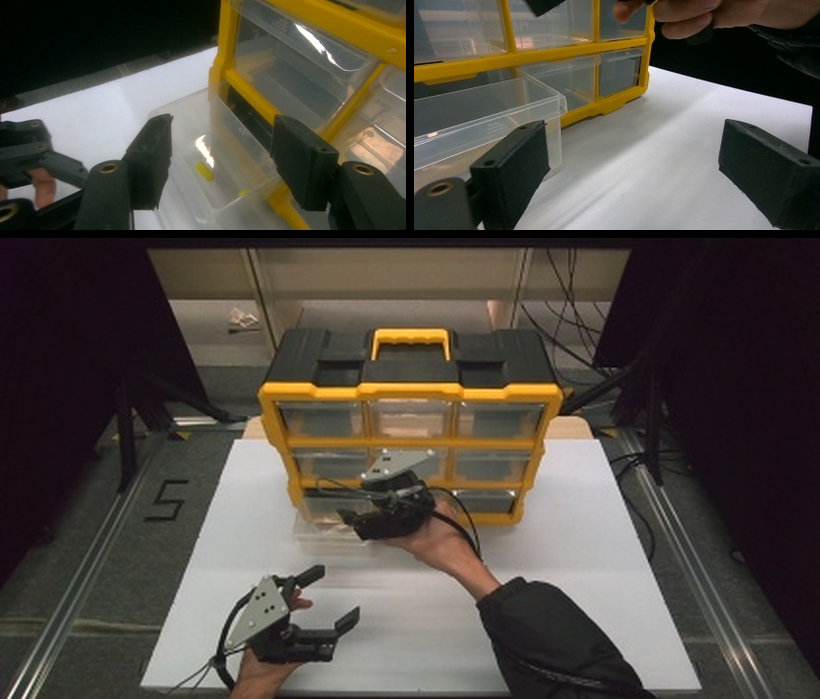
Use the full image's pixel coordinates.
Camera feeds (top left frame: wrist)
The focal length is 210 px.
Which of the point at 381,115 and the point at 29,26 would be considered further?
the point at 29,26

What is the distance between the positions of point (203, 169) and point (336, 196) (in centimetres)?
21.9

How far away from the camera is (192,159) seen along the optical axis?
0.945 feet

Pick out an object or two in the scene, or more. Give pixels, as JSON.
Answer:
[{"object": "pulled-out clear drawer", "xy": [201, 158]}]

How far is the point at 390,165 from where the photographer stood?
0.131m

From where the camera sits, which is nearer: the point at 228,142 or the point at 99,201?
the point at 99,201

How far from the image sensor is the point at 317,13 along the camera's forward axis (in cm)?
12.0

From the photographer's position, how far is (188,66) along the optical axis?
43.0cm

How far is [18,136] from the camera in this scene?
15.4cm

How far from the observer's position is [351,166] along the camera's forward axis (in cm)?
6.6

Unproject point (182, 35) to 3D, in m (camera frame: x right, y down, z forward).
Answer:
(-0.102, -0.397, 1.046)

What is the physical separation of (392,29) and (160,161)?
12.1 cm

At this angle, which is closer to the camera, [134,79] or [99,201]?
[99,201]

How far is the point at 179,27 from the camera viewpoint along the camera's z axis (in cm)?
100.6

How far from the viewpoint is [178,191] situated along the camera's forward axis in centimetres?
26.2

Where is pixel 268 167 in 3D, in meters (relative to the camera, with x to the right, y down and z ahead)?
(0.063, 0.050, 0.199)

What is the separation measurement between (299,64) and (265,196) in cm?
14.6

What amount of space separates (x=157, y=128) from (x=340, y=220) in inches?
2.75
